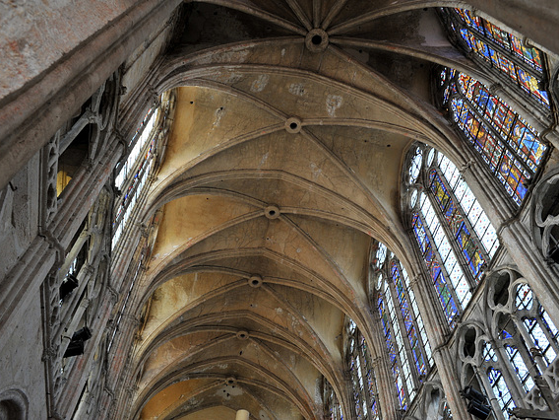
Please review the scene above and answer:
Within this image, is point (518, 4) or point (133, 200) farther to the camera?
point (133, 200)

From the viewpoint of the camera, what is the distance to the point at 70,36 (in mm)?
4490

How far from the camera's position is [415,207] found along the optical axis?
15.0 meters

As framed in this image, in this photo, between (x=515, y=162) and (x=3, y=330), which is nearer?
(x=3, y=330)

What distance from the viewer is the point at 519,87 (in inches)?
399

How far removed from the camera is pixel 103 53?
5.05 metres

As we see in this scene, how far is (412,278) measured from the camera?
1365 cm

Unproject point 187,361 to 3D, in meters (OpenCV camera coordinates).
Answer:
(-3.94, 6.47, 22.51)

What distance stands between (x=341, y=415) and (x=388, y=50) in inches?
494

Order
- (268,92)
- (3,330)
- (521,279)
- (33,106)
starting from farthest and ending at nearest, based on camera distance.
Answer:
(268,92) → (521,279) → (3,330) → (33,106)

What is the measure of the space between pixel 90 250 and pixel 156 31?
4480mm

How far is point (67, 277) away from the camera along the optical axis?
28.0ft

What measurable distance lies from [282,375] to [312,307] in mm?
4289

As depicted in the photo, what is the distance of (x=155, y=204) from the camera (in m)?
14.7

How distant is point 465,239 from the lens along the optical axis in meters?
11.9

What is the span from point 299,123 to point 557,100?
8.34 metres

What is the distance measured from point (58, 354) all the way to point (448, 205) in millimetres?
9357

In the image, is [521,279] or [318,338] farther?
[318,338]

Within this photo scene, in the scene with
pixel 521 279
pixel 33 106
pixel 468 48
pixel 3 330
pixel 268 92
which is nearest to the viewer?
pixel 33 106

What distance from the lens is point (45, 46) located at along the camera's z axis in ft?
13.8

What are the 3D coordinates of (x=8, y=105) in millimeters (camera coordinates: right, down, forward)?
(-1939, -750, 3770)

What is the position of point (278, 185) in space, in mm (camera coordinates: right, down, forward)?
(-50, -822, 17876)

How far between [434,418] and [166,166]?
32.6 ft
